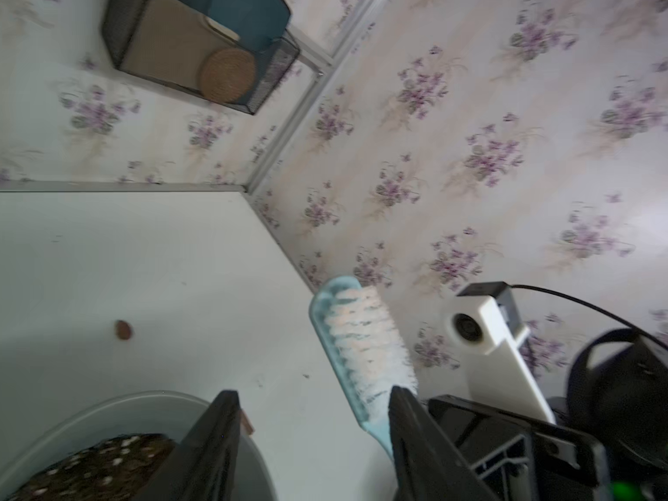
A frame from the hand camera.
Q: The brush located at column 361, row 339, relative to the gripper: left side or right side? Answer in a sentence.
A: For alignment with the brush located at column 361, row 339, the direction of travel is right.
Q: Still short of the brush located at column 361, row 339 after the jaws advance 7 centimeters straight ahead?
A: no
